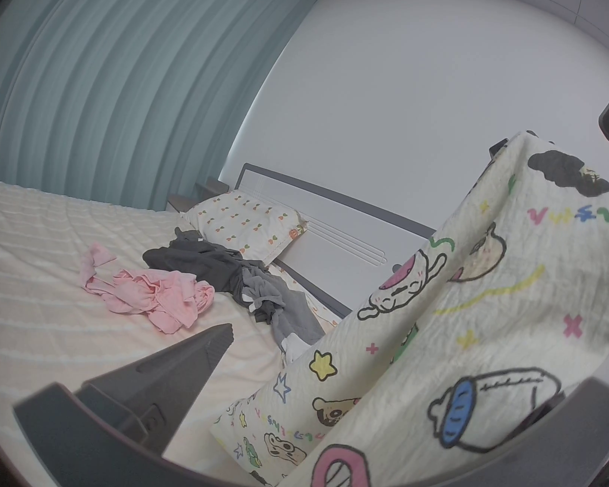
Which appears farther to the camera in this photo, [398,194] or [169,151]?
[169,151]

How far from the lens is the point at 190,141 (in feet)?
4.08

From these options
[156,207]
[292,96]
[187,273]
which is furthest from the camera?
[156,207]

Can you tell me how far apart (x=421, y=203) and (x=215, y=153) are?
1.56m

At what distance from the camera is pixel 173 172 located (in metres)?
1.27

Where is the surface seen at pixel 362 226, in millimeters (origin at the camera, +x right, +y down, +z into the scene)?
(238, -70, 771)

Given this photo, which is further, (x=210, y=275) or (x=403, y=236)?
(x=403, y=236)

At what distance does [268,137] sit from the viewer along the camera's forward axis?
121.3 cm

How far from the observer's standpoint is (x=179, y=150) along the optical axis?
1208 mm

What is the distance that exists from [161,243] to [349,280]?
78.8 centimetres

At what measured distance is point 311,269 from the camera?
0.91 m

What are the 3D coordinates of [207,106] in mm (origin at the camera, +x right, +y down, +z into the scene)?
(-754, -1014, 1176)

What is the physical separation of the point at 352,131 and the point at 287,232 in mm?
582

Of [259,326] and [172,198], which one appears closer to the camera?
[259,326]

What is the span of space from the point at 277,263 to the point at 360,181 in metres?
0.59

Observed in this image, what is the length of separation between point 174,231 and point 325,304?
758mm

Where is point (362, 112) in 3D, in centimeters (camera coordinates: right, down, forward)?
(27.8, -65.4, 81.0)

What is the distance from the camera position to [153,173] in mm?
1108

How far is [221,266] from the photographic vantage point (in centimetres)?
56.9

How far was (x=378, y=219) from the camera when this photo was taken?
73.2cm

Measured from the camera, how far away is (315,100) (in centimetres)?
99.4

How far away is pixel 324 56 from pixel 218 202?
1.23 m

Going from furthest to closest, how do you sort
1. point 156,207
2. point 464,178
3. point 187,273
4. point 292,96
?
1. point 156,207
2. point 292,96
3. point 464,178
4. point 187,273
